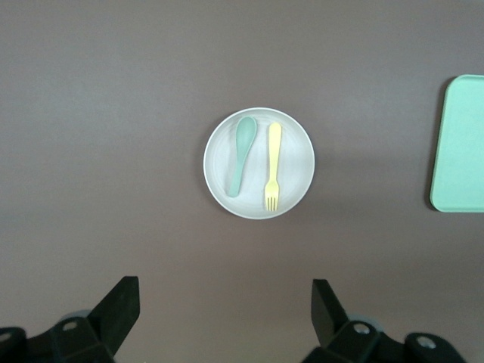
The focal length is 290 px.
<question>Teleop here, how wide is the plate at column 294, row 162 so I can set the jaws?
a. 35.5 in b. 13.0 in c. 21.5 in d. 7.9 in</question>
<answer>d. 7.9 in</answer>
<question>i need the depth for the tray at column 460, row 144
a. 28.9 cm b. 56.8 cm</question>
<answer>b. 56.8 cm</answer>
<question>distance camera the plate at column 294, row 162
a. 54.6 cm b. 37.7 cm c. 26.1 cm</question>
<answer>a. 54.6 cm</answer>
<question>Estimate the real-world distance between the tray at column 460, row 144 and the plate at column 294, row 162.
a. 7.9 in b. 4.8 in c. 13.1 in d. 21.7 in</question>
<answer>c. 13.1 in</answer>
